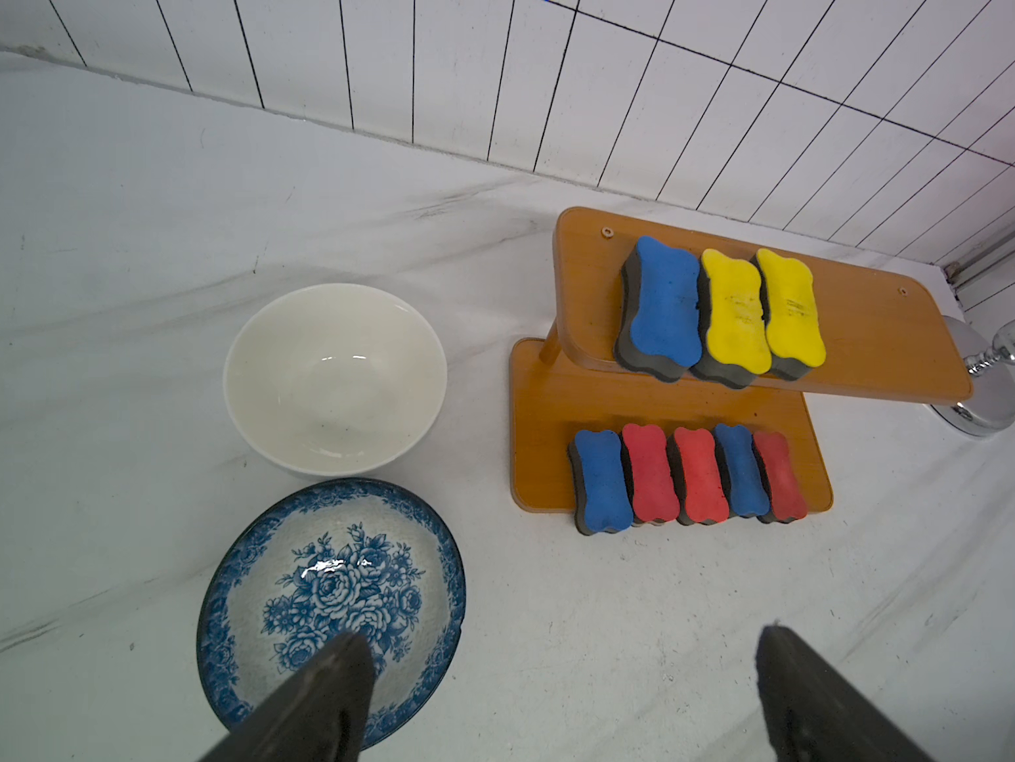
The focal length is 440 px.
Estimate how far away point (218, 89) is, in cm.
40.0
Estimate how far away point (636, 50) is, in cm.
39.9
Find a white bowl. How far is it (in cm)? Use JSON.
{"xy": [334, 370], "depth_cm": 30.8}
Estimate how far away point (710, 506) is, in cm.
33.1
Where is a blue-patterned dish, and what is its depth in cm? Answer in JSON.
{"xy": [347, 560], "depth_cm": 26.1}
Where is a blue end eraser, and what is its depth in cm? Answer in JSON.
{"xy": [741, 474], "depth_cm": 34.7}
